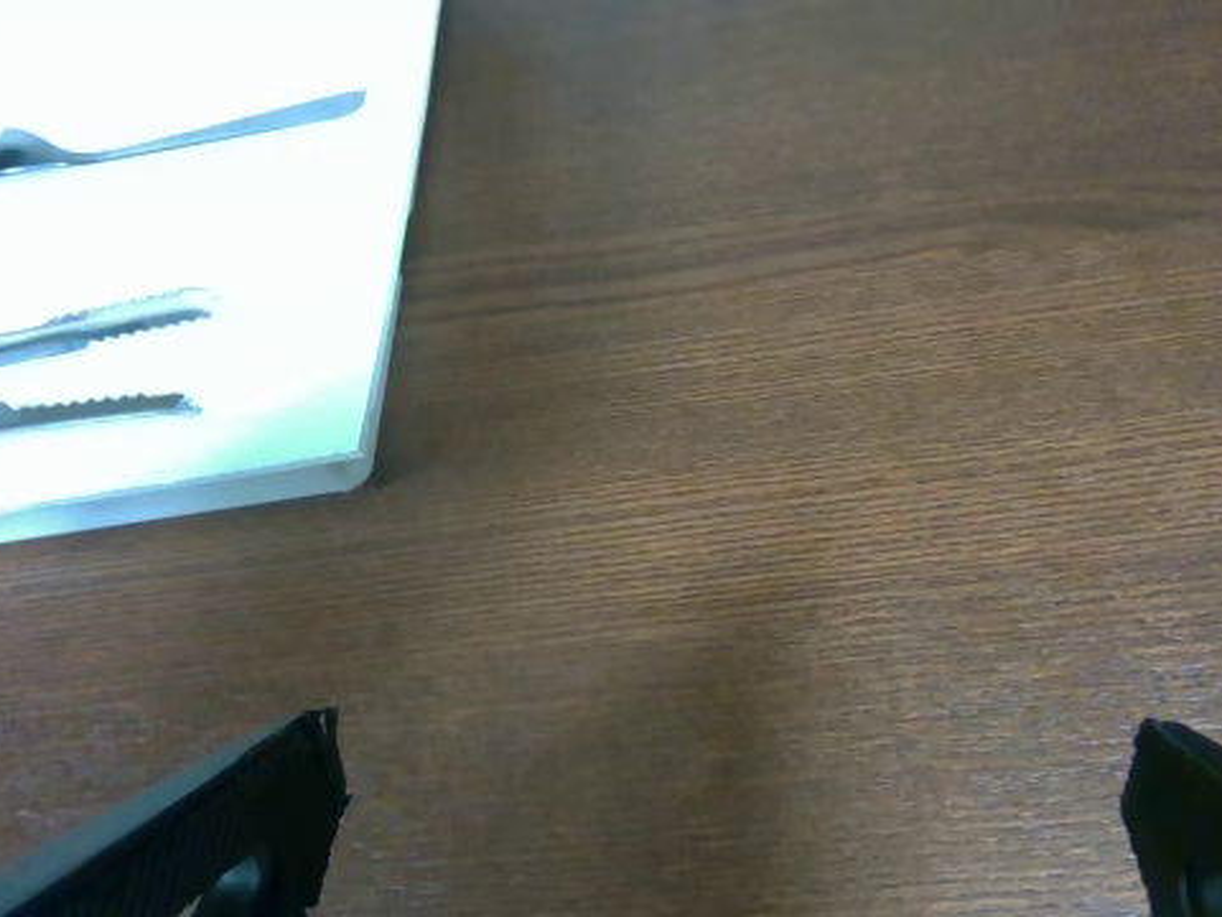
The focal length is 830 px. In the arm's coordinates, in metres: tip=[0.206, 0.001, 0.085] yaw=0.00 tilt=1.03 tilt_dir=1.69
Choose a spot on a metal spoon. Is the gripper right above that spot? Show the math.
Metal spoon: at (6, 151)
Spot straight below the gripper: (818, 875)
Gap right in the picture ~ -0.332 m
Gap up in the picture ~ 0.277 m
Picture right, in the arm's axes = (cos(yaw), sin(yaw)) = (cos(0.00), sin(0.00)) = (1.000, 0.000)
Picture up, in the arm's axes = (-sin(yaw), cos(yaw)) = (0.000, 1.000)
Move = gap right * picture right + gap up * picture up = -0.332 * (1.000, 0.000) + 0.277 * (0.000, 1.000) = (-0.332, 0.277) m
New position = tip + move = (0.206, 0.001) + (-0.332, 0.277) = (-0.126, 0.278) m
Length of the move = sqrt((-0.332)**2 + 0.277**2) = 0.432 m
Lined up (within 0.02 m)? 0.432 >= 0.02, so no
